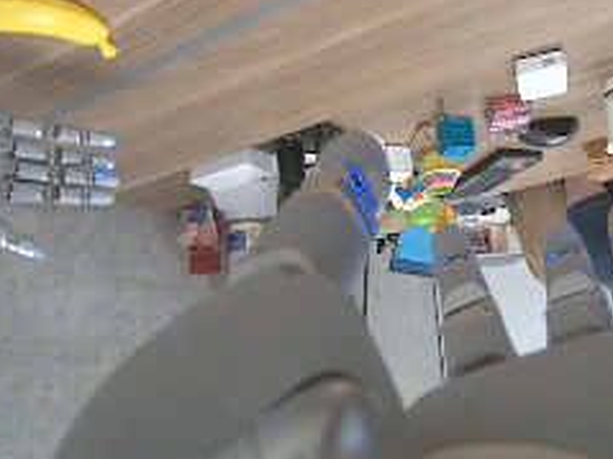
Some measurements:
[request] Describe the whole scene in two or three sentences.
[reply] Large grey robotic fingers with blue-lit details fill the foreground, and another silver robotic hand reaches in from the left. Behind them is a wooden surface with a yellow banana at the top left and a clutter of small colourful items, a white box and a black keyboard-like object toward the right. A plain grey area, possibly floor, fills the lower left.
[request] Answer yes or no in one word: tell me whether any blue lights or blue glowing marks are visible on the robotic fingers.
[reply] Yes
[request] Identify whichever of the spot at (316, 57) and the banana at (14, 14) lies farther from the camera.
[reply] The spot at (316, 57).
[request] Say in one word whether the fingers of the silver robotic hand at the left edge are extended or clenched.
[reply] Extended
